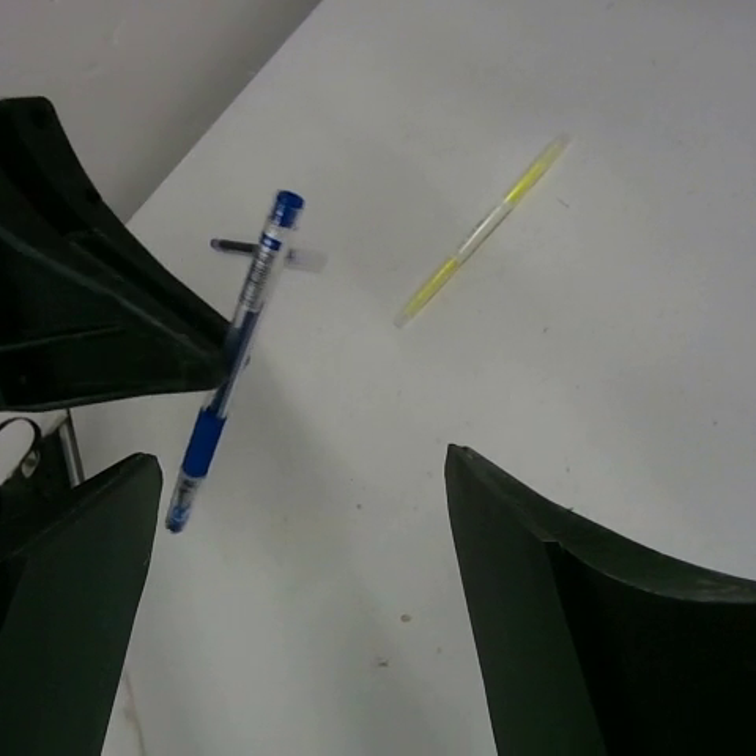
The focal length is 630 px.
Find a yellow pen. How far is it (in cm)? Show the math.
Pixel: (553, 150)
Edges: (396, 325), (566, 137)
Span in the image = √((566 - 396)² + (325 - 137)²) = 253 px
Actual span ≈ 15.5 cm
Distance from the camera = focal length · actual span / span in the image = 630 · 15.5 / 253 = 38.6 cm
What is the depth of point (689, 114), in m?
0.338
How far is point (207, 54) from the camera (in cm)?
65.5
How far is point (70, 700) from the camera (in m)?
0.097
